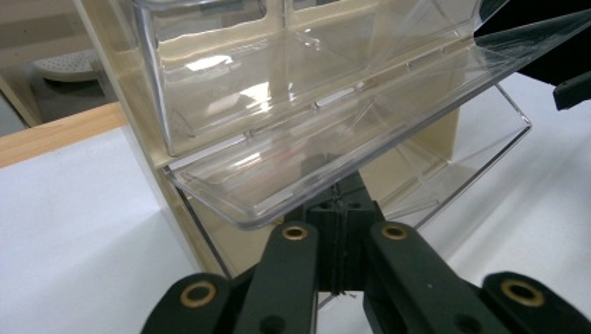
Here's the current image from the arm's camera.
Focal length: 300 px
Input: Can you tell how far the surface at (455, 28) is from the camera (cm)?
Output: 23.7 cm.
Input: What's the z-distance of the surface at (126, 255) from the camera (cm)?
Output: 24.1 cm.
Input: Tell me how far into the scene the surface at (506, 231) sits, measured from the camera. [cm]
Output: 26.3 cm.
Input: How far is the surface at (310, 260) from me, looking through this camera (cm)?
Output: 6.4 cm.
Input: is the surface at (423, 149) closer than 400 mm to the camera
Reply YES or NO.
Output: YES.
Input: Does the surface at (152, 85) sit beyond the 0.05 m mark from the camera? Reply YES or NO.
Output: YES.
